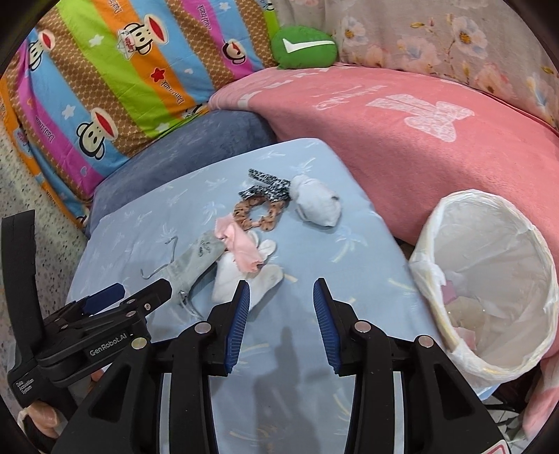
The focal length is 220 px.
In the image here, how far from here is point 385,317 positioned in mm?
174

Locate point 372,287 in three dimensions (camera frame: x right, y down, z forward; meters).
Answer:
(0.091, 0.053, 0.198)

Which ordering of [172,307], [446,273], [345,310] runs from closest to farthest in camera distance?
[345,310]
[172,307]
[446,273]

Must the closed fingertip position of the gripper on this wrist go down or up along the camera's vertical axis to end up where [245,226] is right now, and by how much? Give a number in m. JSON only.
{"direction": "up", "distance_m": 0.047}

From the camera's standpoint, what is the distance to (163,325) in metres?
0.222

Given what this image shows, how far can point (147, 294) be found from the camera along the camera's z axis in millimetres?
135

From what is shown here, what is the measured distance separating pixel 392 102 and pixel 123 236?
0.682 m

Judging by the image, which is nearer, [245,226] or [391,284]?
[391,284]

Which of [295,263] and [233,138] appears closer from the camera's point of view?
[295,263]

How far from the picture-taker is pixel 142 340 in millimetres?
65

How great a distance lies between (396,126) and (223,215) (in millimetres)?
339

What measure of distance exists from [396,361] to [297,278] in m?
0.165

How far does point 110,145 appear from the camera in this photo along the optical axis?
651 mm

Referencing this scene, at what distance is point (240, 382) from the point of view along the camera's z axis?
0.165m

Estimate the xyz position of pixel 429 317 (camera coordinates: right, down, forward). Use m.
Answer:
(0.140, 0.078, 0.158)

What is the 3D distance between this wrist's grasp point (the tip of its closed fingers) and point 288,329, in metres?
0.082

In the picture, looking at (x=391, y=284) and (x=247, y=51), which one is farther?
(x=247, y=51)

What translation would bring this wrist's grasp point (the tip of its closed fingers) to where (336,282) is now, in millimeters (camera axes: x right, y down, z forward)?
(56, 12, 83)

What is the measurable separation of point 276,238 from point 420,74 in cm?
95.5

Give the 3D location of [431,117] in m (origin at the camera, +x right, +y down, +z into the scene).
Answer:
(0.308, -0.240, 0.316)

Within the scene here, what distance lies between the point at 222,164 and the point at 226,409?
1.433 ft

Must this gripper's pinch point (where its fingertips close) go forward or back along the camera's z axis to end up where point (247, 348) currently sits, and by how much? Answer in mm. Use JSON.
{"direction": "forward", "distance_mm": 57}

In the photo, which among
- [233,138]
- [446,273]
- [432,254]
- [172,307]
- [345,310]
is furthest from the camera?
[233,138]

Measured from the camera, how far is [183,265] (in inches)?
10.64

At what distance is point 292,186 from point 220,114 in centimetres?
74.8

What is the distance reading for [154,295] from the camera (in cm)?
14.0

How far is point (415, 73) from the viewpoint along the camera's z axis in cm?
59.3
